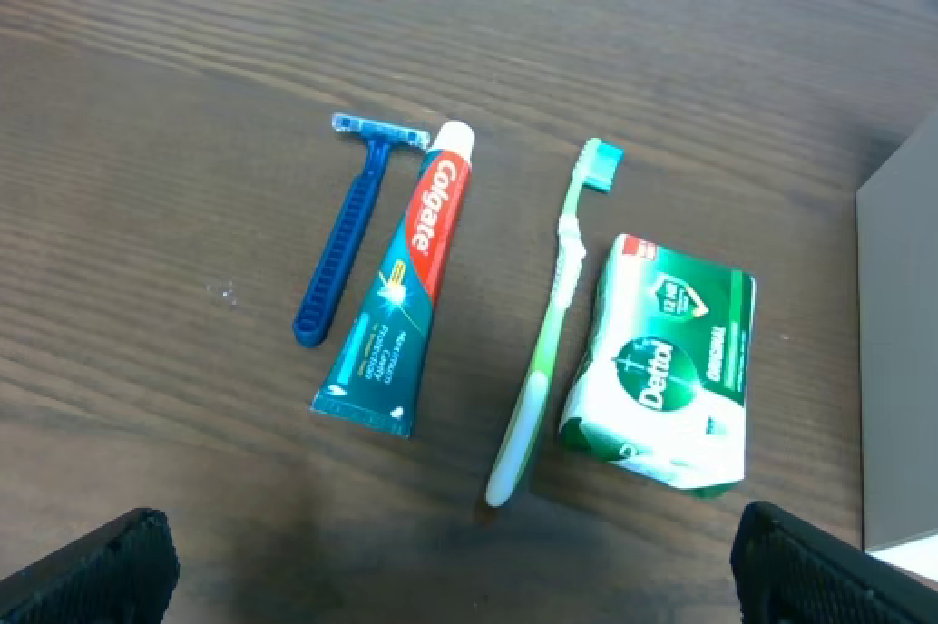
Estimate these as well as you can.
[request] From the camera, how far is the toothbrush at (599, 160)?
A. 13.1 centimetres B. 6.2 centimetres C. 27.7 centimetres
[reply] C. 27.7 centimetres
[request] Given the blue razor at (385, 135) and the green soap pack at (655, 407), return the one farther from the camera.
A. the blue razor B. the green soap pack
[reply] A. the blue razor
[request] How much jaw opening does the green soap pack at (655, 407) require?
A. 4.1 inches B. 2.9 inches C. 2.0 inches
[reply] C. 2.0 inches
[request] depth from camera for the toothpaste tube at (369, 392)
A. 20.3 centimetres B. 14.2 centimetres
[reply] A. 20.3 centimetres
